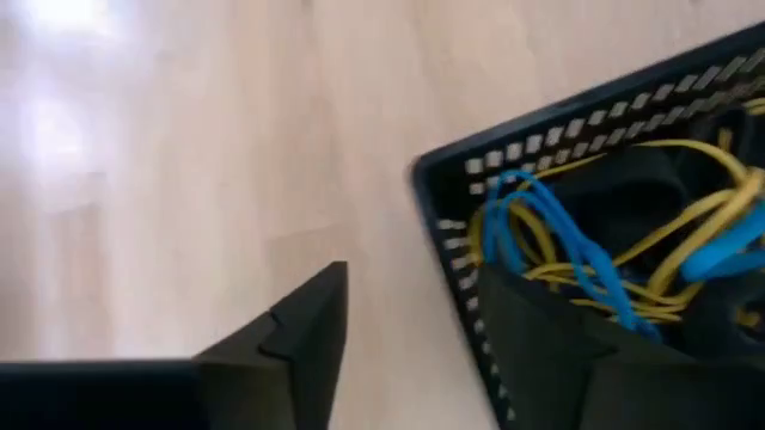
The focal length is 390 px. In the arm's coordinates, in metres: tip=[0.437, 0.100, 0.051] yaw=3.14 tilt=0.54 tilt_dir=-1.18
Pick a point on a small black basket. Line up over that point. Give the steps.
Small black basket: pixel (638, 109)
Spot straight below the gripper: (437, 275)
Error right in the image ≈ 0.067 m
Error up in the image ≈ 0.052 m
Image right, in the arm's axes = (cos(yaw), sin(yaw)) = (cos(3.14), sin(3.14)) = (-1.000, 0.002)
Image up, in the arm's axes = (-sin(yaw), cos(yaw)) = (-0.002, -1.000)
Move = error right × image right + error up × image up = 0.067 × (-1.000, 0.002) + 0.052 × (-0.002, -1.000) = (-0.067, -0.052) m
New position = tip + move = (0.437, 0.100) + (-0.067, -0.052) = (0.370, 0.048) m
Length of the move = √((-0.067)² + (-0.052)²) = 0.085 m
Lined up before the move (within 0.02 m)? 0.085 ≥ 0.02, so no
